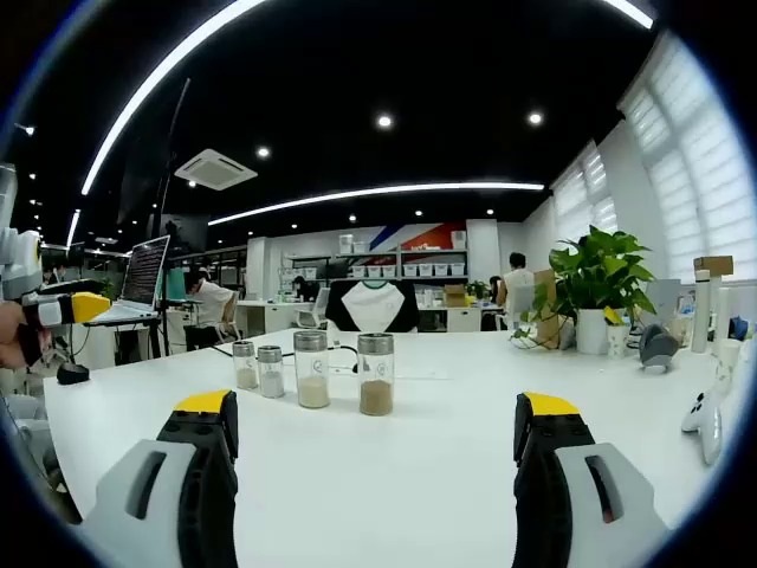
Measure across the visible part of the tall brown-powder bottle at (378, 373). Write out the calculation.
Physical span ≈ 5.2 cm
Opposite edges: (358, 375), (394, 373)
Apparent span = √((394 - 358)² + (375 - 373)²) = 36 px
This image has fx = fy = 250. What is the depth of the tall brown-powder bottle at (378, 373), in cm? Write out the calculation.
Distance = focal length × physical span / apparent span = 250 × 5.2 / 36 = 36.1 cm
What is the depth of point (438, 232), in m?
5.12
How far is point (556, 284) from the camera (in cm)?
59.7
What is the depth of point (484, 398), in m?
0.36
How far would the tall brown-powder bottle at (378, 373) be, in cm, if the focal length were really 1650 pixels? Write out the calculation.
Distance = focal length × physical span / apparent span = 1650 × 5.2 / 36 = 238.3 cm
